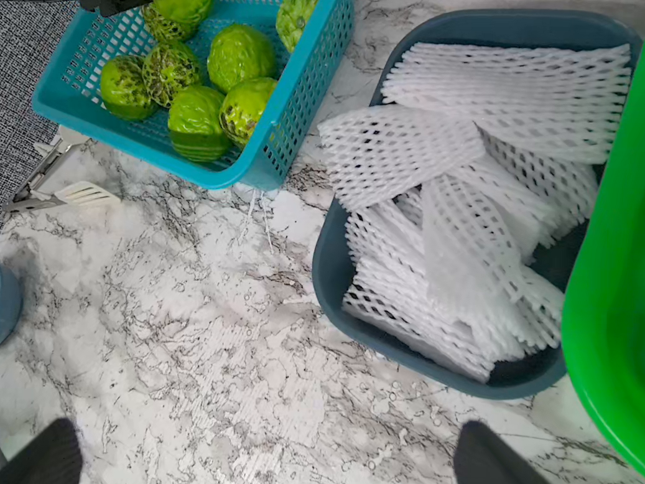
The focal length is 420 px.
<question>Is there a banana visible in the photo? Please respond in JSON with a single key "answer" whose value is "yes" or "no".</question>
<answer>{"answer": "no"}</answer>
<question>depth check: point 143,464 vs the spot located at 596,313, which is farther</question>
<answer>Point 143,464 sits farther back.</answer>
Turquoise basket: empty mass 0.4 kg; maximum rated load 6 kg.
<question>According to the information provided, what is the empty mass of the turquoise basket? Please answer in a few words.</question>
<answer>0.4 kg</answer>
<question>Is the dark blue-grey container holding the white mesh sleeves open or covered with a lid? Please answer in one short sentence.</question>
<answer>The container is open.</answer>
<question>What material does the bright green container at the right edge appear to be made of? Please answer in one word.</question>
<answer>Plastic</answer>
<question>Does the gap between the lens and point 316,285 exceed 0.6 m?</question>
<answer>no</answer>
